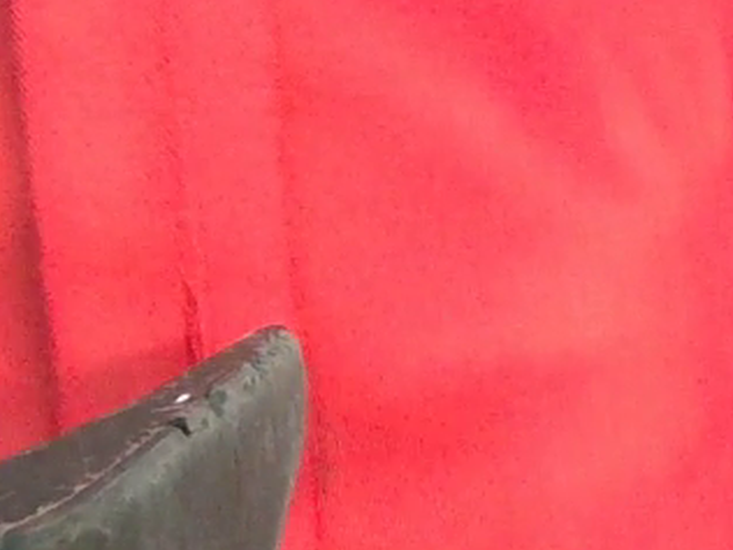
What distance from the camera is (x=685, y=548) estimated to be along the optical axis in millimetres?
226

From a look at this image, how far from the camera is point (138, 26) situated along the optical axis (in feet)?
0.588

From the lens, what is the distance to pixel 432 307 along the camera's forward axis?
20.6 centimetres

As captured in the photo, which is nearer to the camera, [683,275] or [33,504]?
[33,504]

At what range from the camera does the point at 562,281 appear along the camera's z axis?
214mm

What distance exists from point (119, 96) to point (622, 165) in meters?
0.105

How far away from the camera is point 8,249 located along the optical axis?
0.600ft

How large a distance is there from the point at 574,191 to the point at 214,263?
3.06 inches

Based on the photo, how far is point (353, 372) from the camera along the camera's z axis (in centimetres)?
19.9

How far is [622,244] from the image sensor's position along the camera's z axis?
0.217 meters

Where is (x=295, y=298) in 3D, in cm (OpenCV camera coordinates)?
(-1.2, 0.4, 19.5)

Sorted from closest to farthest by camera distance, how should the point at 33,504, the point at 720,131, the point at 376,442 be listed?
the point at 33,504, the point at 376,442, the point at 720,131

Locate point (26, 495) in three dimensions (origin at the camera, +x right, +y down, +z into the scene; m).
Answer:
(-0.028, 0.019, 0.094)

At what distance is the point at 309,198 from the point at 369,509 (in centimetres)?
6.1

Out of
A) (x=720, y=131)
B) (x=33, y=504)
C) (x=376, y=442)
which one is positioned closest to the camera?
(x=33, y=504)

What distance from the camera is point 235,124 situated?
18.8cm

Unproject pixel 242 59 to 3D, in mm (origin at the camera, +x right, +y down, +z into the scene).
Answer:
(-22, -39, 188)

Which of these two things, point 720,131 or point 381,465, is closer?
point 381,465

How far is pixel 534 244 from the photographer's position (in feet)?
0.695

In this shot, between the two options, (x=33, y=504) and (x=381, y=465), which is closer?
(x=33, y=504)

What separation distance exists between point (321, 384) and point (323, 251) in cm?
2.5

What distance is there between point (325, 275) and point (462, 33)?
2.29 inches

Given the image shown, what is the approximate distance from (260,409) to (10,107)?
7.9 centimetres
